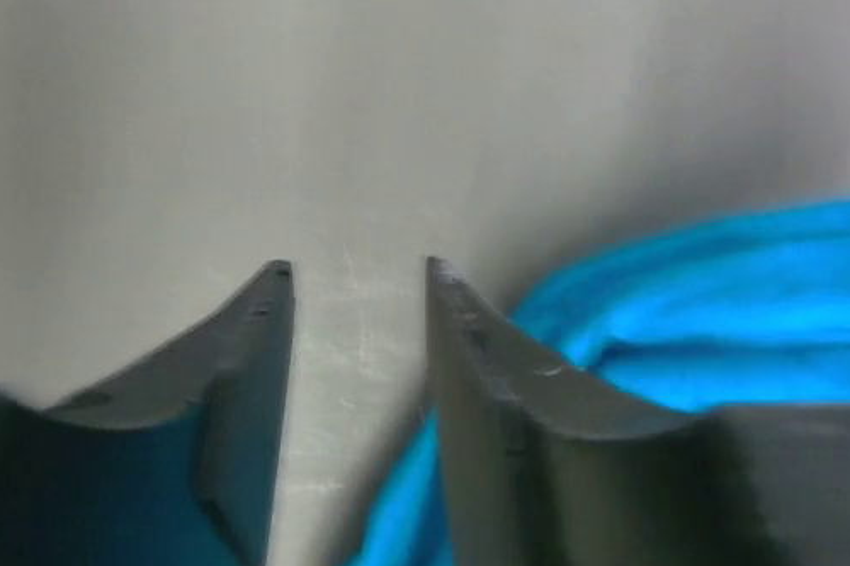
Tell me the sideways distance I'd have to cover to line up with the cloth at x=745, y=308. 7.7 inches right
